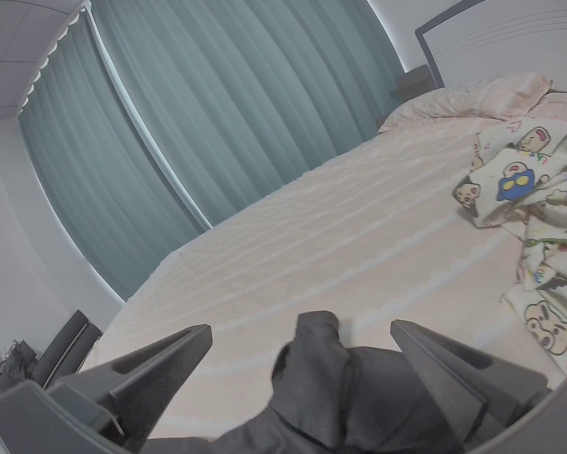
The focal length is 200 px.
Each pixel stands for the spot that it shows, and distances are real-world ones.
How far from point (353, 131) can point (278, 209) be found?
89.6 centimetres

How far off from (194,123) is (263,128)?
470mm

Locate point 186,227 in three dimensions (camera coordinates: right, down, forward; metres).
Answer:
(-0.767, 0.006, 1.471)

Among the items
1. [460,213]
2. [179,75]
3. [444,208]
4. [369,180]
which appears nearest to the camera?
[460,213]

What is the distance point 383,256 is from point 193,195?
55.31 inches

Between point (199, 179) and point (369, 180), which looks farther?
point (199, 179)

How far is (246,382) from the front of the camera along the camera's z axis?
0.625 feet

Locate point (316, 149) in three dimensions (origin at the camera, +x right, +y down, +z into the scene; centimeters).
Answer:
(21.8, -51.5, 124.1)

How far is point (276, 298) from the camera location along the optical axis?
0.295 m

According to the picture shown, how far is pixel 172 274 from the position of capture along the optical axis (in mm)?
759

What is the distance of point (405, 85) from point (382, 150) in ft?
2.830

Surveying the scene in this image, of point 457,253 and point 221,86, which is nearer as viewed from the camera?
point 457,253

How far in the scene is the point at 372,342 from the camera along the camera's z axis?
0.523ft

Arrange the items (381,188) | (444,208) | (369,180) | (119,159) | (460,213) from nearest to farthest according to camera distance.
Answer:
(460,213)
(444,208)
(381,188)
(369,180)
(119,159)

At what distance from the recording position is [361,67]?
3.415 ft

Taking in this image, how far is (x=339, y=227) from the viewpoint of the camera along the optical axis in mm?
367

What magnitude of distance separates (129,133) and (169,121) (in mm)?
362

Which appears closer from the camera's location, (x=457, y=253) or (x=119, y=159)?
(x=457, y=253)

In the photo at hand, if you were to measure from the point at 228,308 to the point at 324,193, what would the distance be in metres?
0.411

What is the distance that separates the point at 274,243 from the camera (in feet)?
1.540

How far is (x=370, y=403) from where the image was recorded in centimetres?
10.3

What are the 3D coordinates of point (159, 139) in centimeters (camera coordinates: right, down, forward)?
(-88.4, -61.5, 119.9)

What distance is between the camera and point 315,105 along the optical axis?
1126mm
